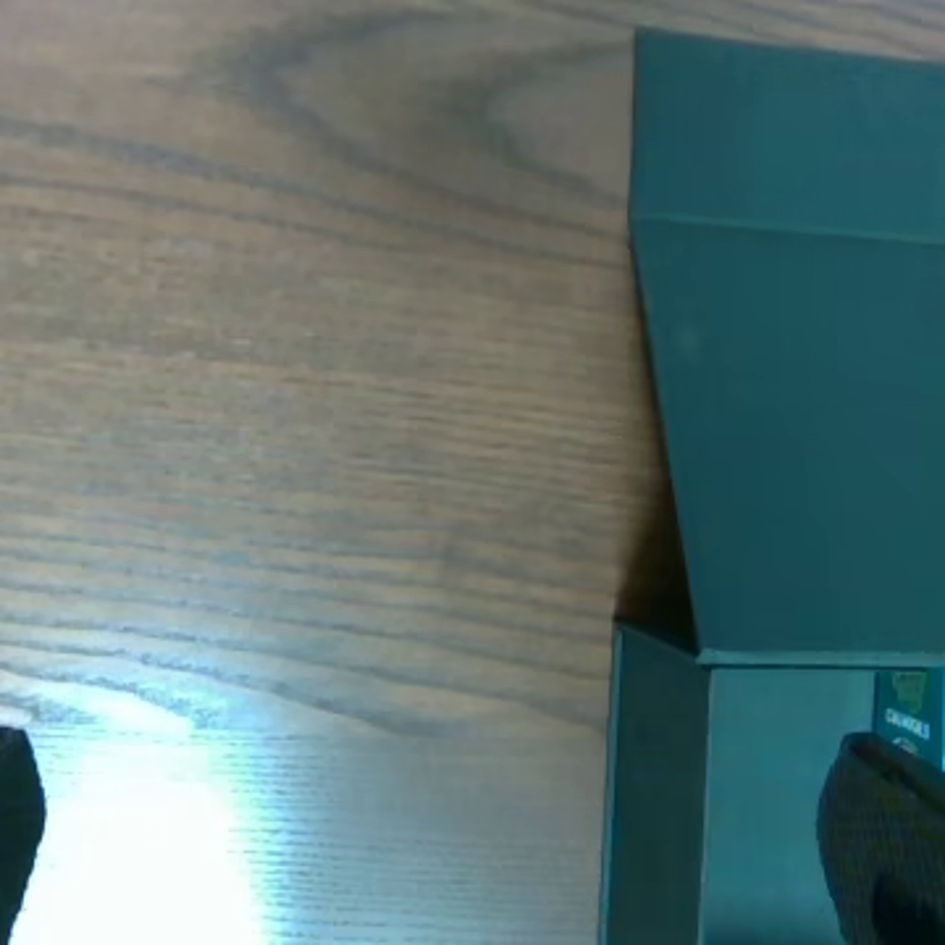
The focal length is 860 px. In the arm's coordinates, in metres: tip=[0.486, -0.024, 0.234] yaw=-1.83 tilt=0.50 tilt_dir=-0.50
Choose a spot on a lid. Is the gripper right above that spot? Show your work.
Lid: at (938, 523)
Spot straight below the gripper: (338, 579)
Offset right in the image ≈ 0.205 m
Offset up in the image ≈ 0.025 m
Image right, in the arm's axes = (cos(yaw), sin(yaw)) = (cos(-1.83), sin(-1.83)) = (-0.256, -0.967)
Image up, in the arm's axes = (-sin(yaw), cos(yaw)) = (0.967, -0.256)
Move = offset right × image right + offset up × image up = 0.205 × (-0.256, -0.967) + 0.025 × (0.967, -0.256) = (-0.028, -0.205) m
Target = tip + move = (0.486, -0.024) + (-0.028, -0.205) = (0.458, -0.229) m
Distance to move = √((-0.028)² + (-0.205)²) = 0.207 m
Lined up (within 0.02 m)? 0.207 ≥ 0.02, so no
